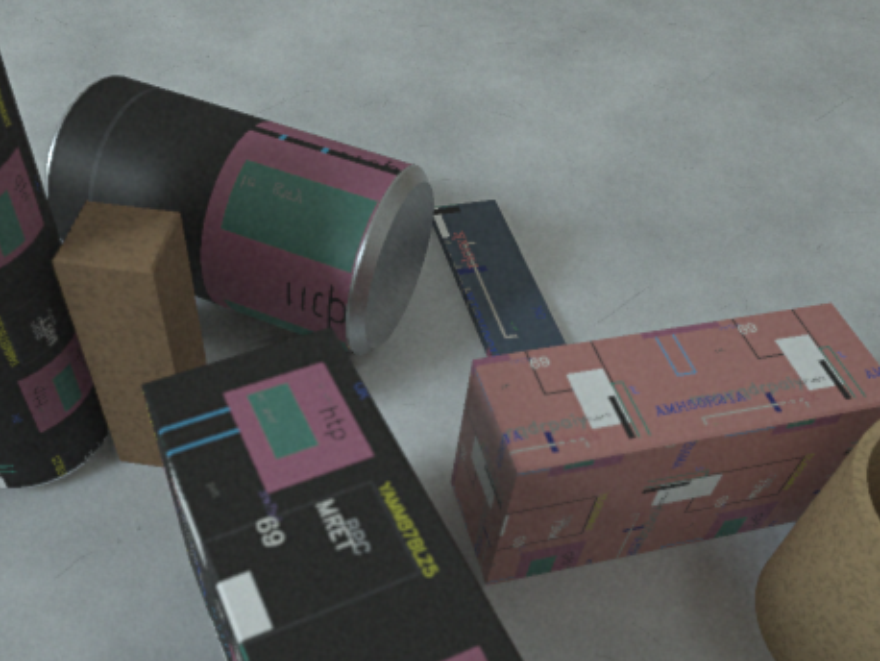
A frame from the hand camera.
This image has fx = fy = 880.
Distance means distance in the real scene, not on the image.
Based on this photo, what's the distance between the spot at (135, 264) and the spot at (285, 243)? About 67 millimeters.
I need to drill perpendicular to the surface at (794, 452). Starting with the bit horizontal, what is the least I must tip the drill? About 0 degrees.
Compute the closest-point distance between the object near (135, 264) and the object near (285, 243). About 29 millimeters.
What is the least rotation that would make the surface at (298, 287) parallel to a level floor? About 75 degrees.
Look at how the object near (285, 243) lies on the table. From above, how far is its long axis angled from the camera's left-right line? About 22 degrees.
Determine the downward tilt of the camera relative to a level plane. About 46 degrees.
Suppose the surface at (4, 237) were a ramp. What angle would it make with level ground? About 90 degrees.
